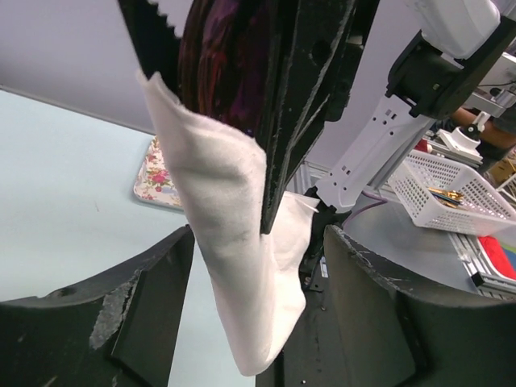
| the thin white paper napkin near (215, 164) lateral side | left |
